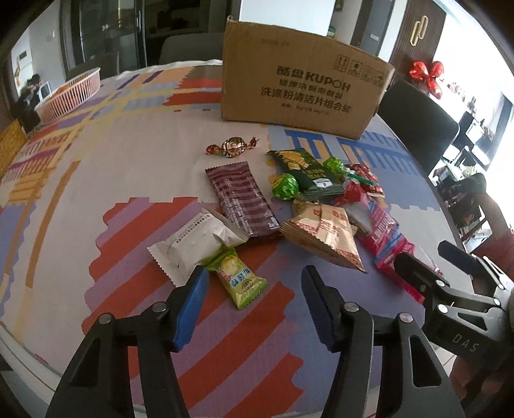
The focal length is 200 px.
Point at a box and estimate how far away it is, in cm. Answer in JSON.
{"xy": [282, 76], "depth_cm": 19.9}
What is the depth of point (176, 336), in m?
0.061
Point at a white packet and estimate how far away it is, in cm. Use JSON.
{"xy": [204, 237], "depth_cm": 13.4}
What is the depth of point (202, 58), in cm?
56.1
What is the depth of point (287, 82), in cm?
20.6
